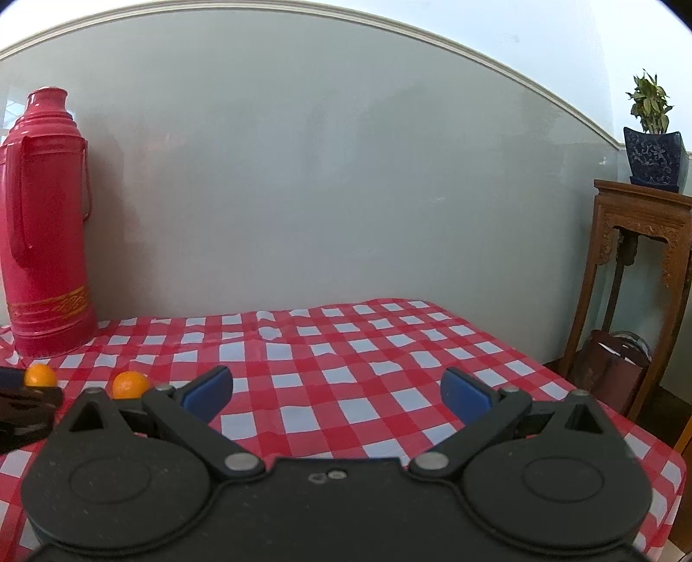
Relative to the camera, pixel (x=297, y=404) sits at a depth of 29.0 cm.
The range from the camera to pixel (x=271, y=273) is 52.3 cm.
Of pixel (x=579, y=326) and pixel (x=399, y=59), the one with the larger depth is pixel (x=579, y=326).
